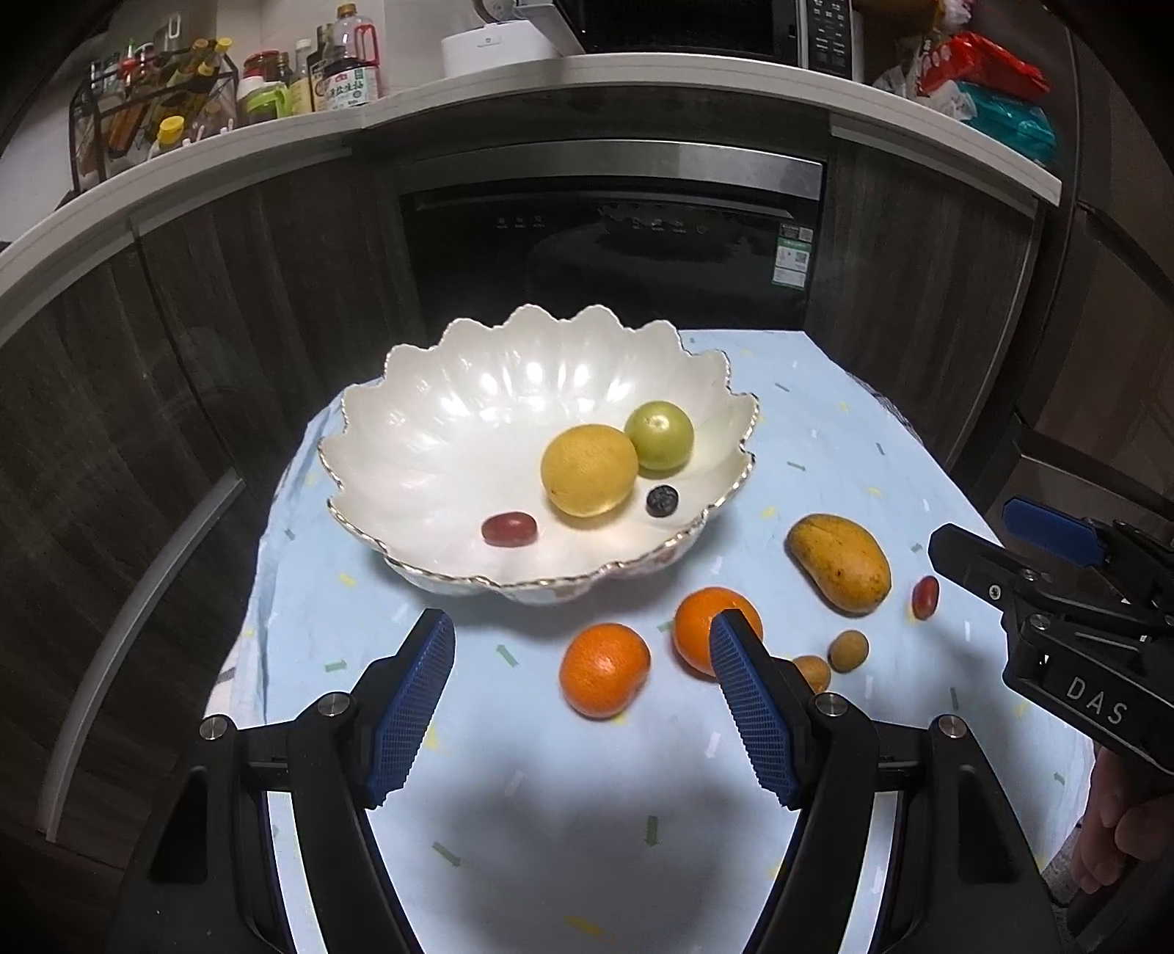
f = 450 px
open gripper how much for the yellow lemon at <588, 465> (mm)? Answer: 58 millimeters
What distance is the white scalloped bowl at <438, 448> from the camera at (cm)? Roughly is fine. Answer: 33 centimeters
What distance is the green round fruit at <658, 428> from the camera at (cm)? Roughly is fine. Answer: 28 centimeters
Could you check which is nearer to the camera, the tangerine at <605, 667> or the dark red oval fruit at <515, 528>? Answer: the tangerine
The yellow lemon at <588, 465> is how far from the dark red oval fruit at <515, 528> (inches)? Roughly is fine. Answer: 2 inches
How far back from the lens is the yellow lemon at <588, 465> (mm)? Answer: 252 millimeters
